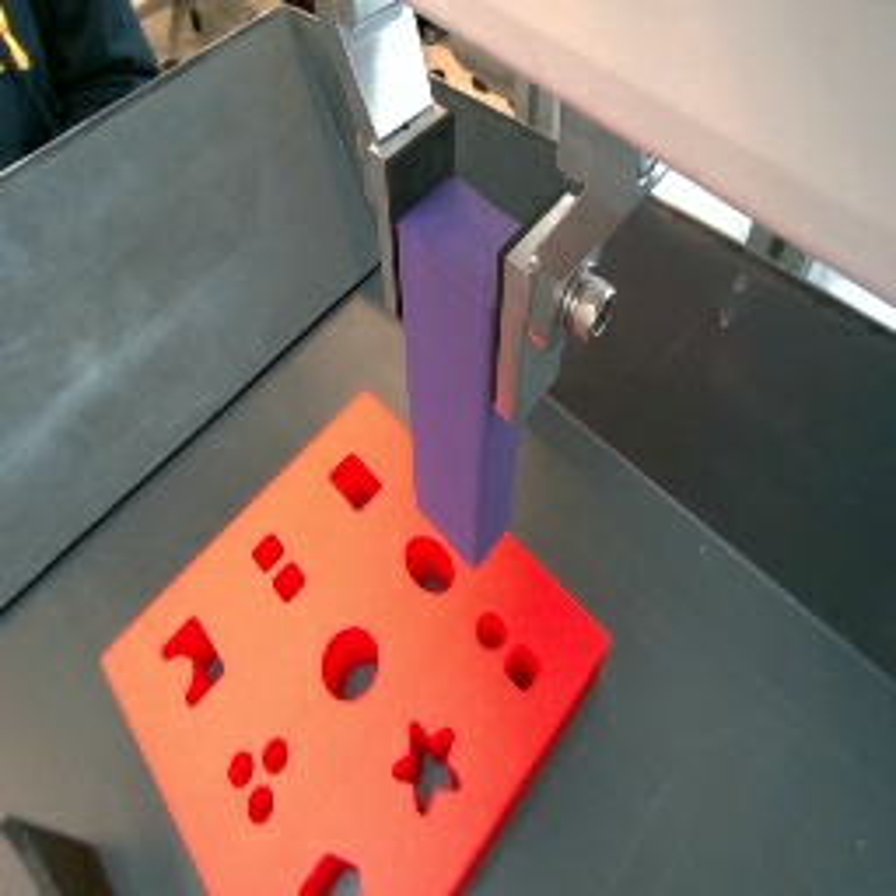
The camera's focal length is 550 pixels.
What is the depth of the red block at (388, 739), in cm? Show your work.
Actual size ≈ 22.9 cm
Edges: (202, 553), (489, 840)
Size in pixels = √((489 − 202)² + (840 − 553)²) = 406 px
Distance from the camera = focal length × actual size / size in pixels = 550 × 22.9 / 406 = 31.0 cm
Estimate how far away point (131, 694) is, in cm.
33.0
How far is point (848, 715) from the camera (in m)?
0.34
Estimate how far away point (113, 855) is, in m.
0.33
